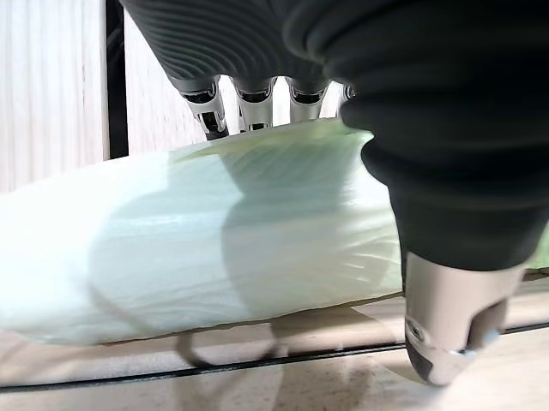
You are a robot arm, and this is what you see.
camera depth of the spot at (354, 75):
5.1 centimetres
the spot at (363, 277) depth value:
9.9 centimetres
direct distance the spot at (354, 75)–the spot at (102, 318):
11.0 centimetres
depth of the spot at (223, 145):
9.5 centimetres
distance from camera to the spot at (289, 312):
10.0 centimetres
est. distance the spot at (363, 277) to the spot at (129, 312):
8.5 centimetres
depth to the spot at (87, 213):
9.0 centimetres
